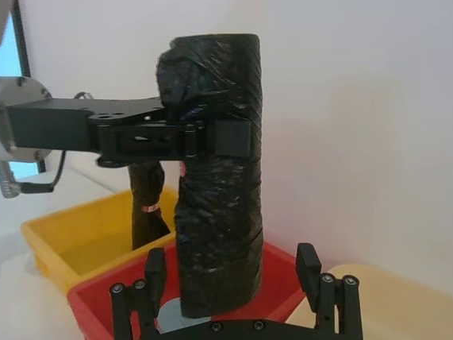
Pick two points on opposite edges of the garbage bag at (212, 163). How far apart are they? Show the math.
Physical size: about 15.9 cm
Endpoints: (206, 35), (220, 312)
Size in pixels = sqrt((220 - 206)^2 + (312 - 35)^2) = 277 px
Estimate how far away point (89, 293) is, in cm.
33.7
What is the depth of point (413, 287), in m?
0.355
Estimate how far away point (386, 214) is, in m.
0.361
